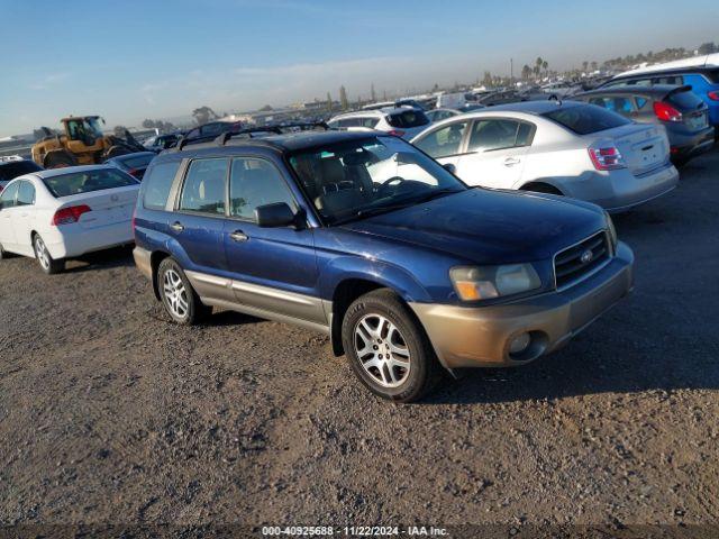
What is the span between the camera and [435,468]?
316cm

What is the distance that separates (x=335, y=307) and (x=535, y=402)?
4.63 feet

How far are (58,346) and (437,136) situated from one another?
5.27 meters

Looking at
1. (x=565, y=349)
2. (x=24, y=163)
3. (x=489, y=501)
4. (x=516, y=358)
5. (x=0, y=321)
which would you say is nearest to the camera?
(x=489, y=501)

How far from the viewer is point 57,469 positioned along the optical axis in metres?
3.59

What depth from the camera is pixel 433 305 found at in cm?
344

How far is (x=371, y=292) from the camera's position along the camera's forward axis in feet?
12.4

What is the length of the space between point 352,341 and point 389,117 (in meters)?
13.5

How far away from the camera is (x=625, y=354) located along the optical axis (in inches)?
161

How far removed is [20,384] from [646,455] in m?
4.66

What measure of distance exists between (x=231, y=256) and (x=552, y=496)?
2.96 m

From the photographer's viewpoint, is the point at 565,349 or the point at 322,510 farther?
the point at 565,349

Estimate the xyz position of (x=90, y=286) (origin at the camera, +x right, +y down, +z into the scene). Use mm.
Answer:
(-3619, 234, 8078)

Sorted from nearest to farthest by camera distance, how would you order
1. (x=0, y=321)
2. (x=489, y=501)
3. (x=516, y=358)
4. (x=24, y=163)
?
(x=489, y=501)
(x=516, y=358)
(x=0, y=321)
(x=24, y=163)

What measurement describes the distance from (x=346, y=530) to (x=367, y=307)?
4.52 ft

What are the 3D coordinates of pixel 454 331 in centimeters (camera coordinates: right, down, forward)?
(53, 35, 337)

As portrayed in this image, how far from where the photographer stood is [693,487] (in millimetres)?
2781

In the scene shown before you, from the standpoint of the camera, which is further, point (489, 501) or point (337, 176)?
point (337, 176)

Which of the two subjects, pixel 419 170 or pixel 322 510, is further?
pixel 419 170

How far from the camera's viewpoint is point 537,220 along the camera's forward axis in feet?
12.5

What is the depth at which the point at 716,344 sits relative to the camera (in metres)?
4.04

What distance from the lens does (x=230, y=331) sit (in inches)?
219

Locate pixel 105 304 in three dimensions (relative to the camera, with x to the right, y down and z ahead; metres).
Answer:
(-3.01, 0.42, 7.09)
